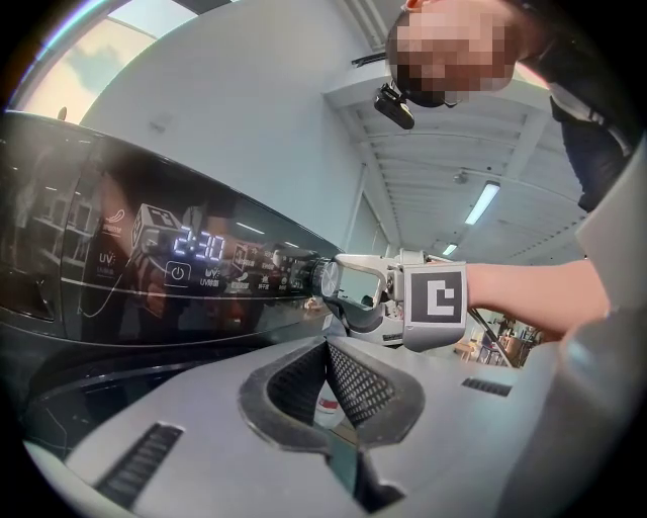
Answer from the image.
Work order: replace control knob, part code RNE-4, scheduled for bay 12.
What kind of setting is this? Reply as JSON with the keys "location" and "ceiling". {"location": "indoors", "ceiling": "white with strip lights"}
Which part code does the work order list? RNE-4
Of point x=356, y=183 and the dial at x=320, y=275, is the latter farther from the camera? No
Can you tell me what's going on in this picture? A fisheye view shows a person leaning over while a light grey gripper device by their arm reaches a knob on the dark, glossy panel of an appliance.
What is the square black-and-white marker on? The marker is on the side of the light grey gripper device near the person's arm.
